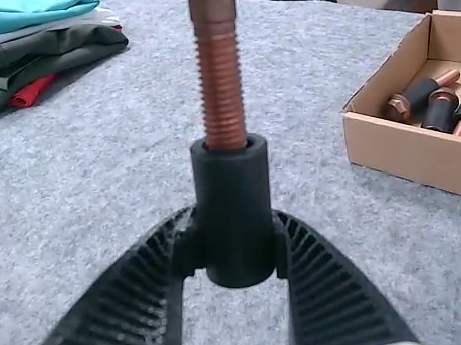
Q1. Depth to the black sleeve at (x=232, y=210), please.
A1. 11.5 centimetres.

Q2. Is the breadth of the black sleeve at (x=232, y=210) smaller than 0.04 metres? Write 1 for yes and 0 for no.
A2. 1

